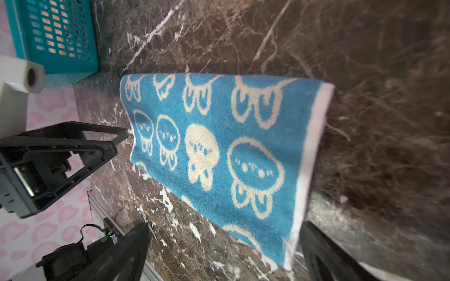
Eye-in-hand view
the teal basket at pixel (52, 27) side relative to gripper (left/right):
left
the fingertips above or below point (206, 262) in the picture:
above
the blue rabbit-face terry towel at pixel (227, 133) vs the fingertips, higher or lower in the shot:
higher
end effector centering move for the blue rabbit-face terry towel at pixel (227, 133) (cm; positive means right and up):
+0.4, +3.2
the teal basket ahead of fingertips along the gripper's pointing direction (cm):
26.4
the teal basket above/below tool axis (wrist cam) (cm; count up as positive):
+12.9
